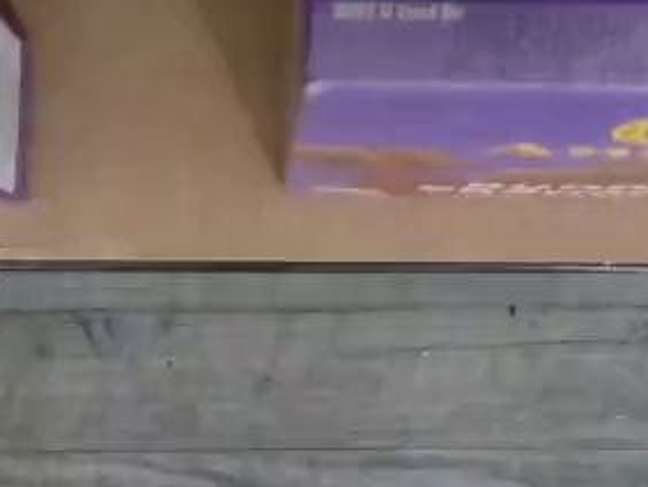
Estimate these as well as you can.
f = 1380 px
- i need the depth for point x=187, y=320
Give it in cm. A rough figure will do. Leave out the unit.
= 46
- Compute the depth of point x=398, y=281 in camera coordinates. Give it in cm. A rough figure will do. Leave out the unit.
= 47
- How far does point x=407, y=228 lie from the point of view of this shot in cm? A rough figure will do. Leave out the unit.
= 40
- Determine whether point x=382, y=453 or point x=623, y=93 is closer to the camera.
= point x=623, y=93
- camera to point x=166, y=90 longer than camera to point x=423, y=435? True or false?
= false
